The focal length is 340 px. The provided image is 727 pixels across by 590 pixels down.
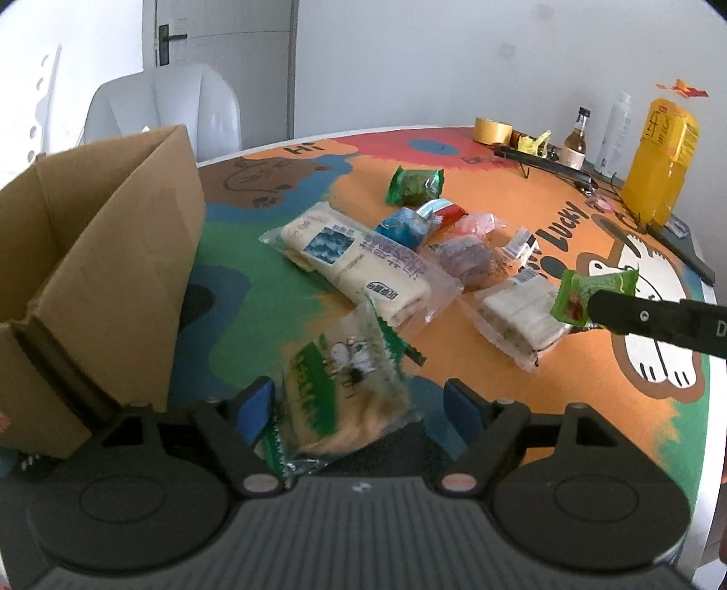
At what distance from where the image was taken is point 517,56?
745mm

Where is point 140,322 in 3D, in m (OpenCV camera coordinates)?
(-0.089, 0.007, 0.116)

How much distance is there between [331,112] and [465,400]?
5.768 feet

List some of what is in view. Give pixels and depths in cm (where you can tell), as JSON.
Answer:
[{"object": "long white bread packet", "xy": [359, 259], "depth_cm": 20.8}, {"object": "green-and-clear bread packet", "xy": [339, 400]}, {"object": "cardboard box", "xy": [105, 272], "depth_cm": 9.3}]

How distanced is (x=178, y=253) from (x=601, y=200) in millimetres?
594

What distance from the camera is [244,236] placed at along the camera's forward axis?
0.882 ft

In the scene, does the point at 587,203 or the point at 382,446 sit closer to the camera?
the point at 382,446

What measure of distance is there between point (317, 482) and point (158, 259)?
0.431 feet

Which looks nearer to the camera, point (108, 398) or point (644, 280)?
point (108, 398)

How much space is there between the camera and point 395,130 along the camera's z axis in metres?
0.589

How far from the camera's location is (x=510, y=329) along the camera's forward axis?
0.605ft

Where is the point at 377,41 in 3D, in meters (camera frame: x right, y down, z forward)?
(0.072, -1.110, 1.109)

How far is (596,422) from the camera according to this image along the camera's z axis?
0.075 meters

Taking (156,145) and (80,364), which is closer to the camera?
(80,364)

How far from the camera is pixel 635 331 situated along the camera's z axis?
0.403 feet

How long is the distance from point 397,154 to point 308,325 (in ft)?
1.197

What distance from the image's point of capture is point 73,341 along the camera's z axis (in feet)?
0.231

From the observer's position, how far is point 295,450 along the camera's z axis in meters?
0.132
